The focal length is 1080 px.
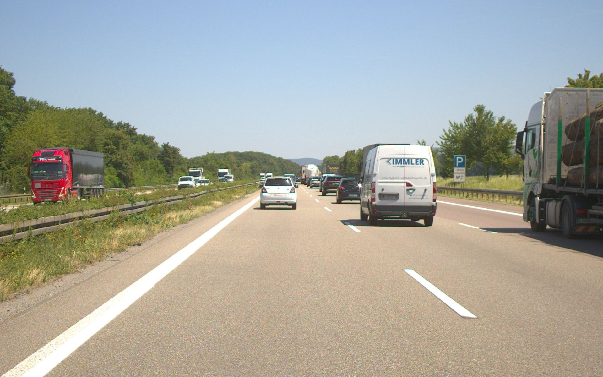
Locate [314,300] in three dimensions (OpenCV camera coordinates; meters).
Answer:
(0.18, 1.42, 13.38)

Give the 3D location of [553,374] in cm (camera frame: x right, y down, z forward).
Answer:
(198, 147, 840)

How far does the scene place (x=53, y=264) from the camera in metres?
16.8

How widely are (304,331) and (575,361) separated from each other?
9.07 feet

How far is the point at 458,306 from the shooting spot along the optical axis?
12.8m

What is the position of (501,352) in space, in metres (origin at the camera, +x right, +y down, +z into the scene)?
(1.77, 1.47, 9.47)

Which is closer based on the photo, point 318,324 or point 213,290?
point 318,324

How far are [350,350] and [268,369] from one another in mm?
1136

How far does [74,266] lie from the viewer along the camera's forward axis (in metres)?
16.9

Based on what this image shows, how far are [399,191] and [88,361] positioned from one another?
23128 millimetres

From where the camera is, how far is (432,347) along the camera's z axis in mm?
9651

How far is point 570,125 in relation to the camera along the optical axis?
28.0 metres

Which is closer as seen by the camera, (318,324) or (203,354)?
(203,354)

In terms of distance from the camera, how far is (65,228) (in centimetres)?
2069

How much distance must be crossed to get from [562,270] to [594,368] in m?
9.50

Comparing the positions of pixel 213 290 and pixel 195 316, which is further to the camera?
pixel 213 290

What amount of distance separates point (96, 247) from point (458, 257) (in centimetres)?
691

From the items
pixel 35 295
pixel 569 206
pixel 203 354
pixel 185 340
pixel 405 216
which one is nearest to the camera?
pixel 203 354

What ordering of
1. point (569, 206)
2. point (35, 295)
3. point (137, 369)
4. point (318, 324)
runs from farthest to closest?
point (569, 206)
point (35, 295)
point (318, 324)
point (137, 369)

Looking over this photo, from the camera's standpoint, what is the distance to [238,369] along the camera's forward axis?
8469mm

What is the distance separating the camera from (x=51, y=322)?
36.4ft

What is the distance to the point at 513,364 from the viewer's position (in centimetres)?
879

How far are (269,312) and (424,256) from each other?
902cm
